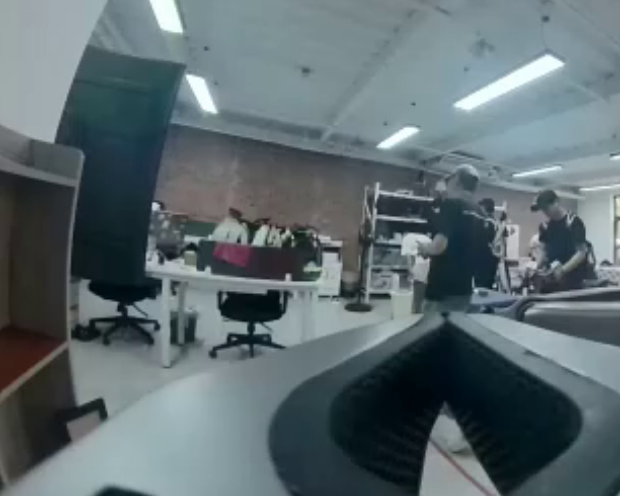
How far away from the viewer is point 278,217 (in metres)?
5.316

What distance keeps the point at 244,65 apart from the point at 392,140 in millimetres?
2137

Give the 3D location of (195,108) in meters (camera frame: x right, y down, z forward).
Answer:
(-2.014, -2.148, 4.943)

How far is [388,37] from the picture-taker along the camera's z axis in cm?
217.1

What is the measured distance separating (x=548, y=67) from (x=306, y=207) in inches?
168.45

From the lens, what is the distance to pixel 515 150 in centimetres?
427.9

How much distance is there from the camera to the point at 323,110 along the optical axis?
170.66 inches

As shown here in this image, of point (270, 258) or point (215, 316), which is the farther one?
point (215, 316)

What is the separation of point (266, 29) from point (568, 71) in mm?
2995

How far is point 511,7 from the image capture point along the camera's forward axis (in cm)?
133.5

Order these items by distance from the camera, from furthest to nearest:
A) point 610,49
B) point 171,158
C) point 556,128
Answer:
point 171,158 → point 556,128 → point 610,49

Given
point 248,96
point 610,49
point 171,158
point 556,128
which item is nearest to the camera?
point 610,49

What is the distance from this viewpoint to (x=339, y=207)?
5319 mm

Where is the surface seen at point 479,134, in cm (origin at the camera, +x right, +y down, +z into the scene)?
(237.1, -159.1, 370.2)

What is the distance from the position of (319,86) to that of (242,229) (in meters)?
2.055

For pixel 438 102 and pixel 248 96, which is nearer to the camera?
pixel 438 102

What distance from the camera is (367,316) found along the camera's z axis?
4463 mm

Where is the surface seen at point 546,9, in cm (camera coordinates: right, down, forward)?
(151.4, -162.9, 121.4)

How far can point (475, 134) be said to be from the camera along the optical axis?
377.3 centimetres

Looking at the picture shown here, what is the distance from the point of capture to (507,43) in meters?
1.746

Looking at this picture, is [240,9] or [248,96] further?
[248,96]

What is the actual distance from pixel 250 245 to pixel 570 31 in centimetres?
307.5

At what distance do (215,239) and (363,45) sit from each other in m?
2.130
